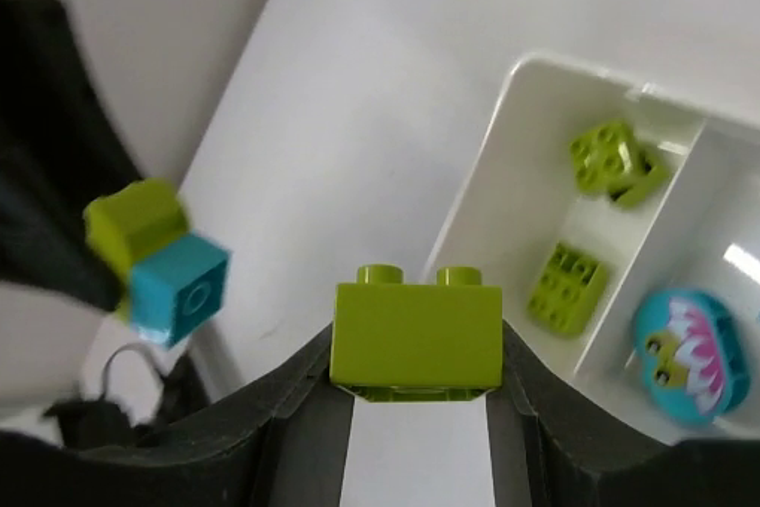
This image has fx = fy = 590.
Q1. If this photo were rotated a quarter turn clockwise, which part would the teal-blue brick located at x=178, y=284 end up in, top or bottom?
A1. Top.

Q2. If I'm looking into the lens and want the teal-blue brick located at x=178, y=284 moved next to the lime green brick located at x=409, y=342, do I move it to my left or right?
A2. Left.

